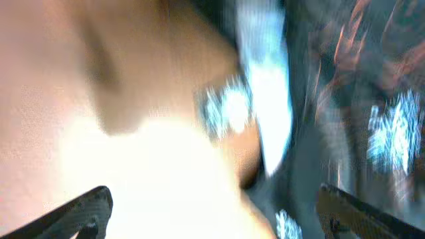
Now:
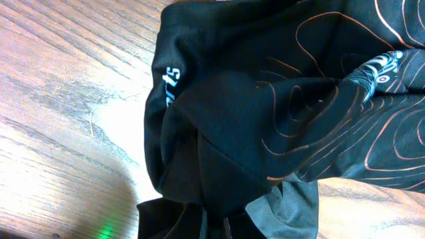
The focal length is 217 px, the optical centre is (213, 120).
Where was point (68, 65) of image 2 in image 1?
out of view
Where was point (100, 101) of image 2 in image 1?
out of view
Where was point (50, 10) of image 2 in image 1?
out of view
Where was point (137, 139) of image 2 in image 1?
out of view
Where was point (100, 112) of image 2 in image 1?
out of view
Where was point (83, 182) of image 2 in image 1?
out of view
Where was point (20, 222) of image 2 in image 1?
out of view
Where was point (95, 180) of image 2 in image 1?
out of view
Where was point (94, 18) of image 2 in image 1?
out of view
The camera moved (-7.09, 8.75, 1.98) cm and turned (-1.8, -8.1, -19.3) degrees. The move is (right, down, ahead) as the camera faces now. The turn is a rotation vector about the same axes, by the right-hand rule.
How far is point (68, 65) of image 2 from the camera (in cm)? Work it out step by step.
In image 1: out of view, so can't triangulate
Depth by eye ~ 15.5 cm
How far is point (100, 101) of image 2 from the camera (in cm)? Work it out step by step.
In image 1: out of view, so can't triangulate
Depth by eye ~ 16.5 cm
